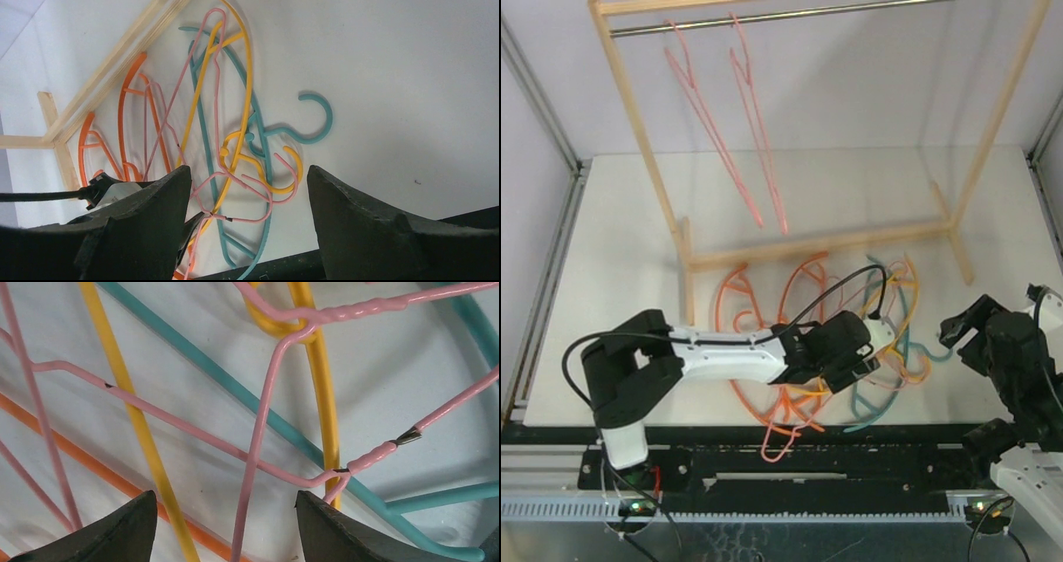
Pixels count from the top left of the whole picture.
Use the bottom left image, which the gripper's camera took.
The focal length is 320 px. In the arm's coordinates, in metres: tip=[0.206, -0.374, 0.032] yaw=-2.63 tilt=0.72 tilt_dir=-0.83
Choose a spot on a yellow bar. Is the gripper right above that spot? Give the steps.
Yellow bar: pixel (137, 428)
Going straight down, the gripper lands at: (235, 484)
Error right in the picture: about -0.053 m
Error up in the picture: about 0.030 m
Picture right, in the arm's axes = (cos(yaw), sin(yaw)) = (cos(-2.63), sin(-2.63)) = (-0.872, -0.490)
Picture up, in the arm's axes = (-sin(yaw), cos(yaw)) = (0.490, -0.872)
Move = error right * picture right + error up * picture up = -0.053 * (-0.872, -0.490) + 0.030 * (0.490, -0.872) = (0.061, 0.000) m
Target = tip + move = (0.206, -0.374) + (0.061, 0.000) = (0.267, -0.374) m
Length of the move = sqrt(0.061^2 + 0.000^2) = 0.061 m
Lined up (within 0.02 m)? 0.061 >= 0.02, so no
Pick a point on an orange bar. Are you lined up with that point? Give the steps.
Orange bar: pixel (63, 447)
Going straight down, the gripper lands at: (235, 484)
Error right in the picture: about -0.105 m
Error up in the picture: about 0.018 m
Picture right, in the arm's axes = (cos(yaw), sin(yaw)) = (cos(-2.63), sin(-2.63)) = (-0.872, -0.490)
Picture up, in the arm's axes = (-sin(yaw), cos(yaw)) = (0.490, -0.872)
Move = error right * picture right + error up * picture up = -0.105 * (-0.872, -0.490) + 0.018 * (0.490, -0.872) = (0.100, 0.036) m
Target = tip + move = (0.206, -0.374) + (0.100, 0.036) = (0.306, -0.338) m
Length of the move = sqrt(0.100^2 + 0.036^2) = 0.106 m
Lined up (within 0.02 m)? 0.106 >= 0.02, so no
